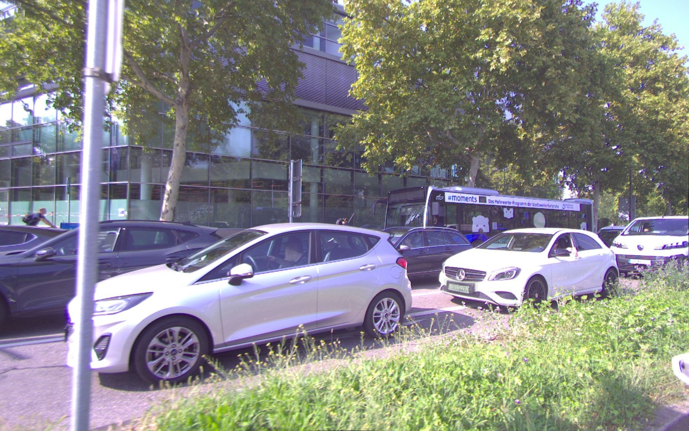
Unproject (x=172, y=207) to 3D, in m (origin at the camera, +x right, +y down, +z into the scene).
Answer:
(-6.17, -0.38, 12.51)

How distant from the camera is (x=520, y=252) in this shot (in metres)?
6.50

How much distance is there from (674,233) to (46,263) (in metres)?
14.6

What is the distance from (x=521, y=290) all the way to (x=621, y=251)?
703 cm

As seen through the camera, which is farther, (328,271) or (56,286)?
(56,286)

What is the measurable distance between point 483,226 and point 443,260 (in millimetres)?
7804

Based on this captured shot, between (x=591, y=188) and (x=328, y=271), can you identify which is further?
(x=591, y=188)

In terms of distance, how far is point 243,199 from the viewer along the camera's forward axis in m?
53.8

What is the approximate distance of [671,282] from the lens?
255 inches

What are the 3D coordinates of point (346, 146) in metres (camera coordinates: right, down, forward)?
(-0.02, -3.59, 18.33)

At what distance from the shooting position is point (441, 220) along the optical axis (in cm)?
1356

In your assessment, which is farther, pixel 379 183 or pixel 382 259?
pixel 379 183

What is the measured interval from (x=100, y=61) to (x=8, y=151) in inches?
1273

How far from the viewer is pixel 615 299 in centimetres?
483

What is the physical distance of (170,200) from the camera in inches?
484

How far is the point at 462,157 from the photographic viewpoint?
20652 millimetres

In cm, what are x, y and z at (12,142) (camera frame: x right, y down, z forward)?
(-2271, -496, 2398)

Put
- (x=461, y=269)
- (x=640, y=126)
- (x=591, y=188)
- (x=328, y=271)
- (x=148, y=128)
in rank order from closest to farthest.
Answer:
(x=328, y=271) < (x=461, y=269) < (x=148, y=128) < (x=640, y=126) < (x=591, y=188)

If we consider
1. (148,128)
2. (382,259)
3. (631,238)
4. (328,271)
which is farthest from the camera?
(148,128)

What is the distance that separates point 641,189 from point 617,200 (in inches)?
275

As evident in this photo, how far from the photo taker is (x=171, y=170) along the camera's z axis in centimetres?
1212

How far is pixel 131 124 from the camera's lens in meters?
14.6

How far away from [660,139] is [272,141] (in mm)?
25705
